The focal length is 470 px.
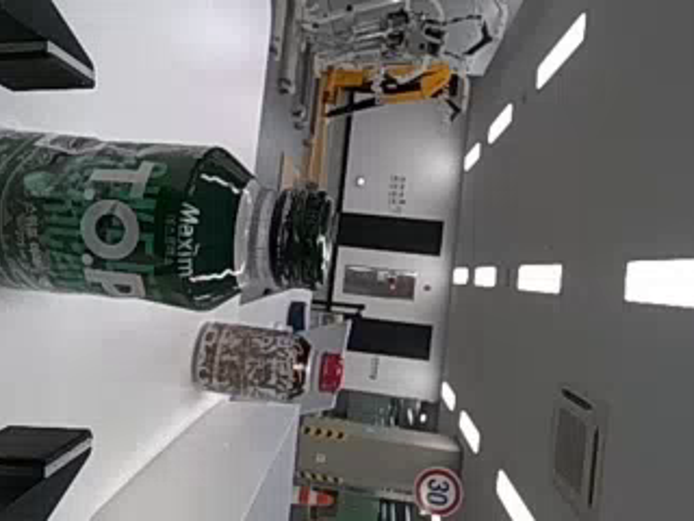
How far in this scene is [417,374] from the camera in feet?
24.159

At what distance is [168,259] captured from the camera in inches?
6.15

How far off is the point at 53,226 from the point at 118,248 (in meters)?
0.025

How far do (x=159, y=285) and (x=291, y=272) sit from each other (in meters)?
0.048

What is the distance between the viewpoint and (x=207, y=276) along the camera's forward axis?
0.537 ft

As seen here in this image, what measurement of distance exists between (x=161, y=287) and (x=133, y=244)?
0.018m

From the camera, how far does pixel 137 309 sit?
12.67 inches

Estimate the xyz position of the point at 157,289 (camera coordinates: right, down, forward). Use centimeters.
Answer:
(-6.8, 1.0, 16.3)

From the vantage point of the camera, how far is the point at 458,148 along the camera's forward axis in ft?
22.973

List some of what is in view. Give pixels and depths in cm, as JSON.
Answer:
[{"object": "red-capped bottle", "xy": [246, 361], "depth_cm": 43.4}, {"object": "dark bottle", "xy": [109, 222], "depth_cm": 15.4}]

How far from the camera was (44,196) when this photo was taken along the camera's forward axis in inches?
6.18

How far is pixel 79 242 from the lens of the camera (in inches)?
6.18

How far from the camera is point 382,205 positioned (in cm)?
696.5

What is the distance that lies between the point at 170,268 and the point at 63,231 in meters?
0.040

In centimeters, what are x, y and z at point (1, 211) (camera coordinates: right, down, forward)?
(-12.4, -1.7, 15.9)
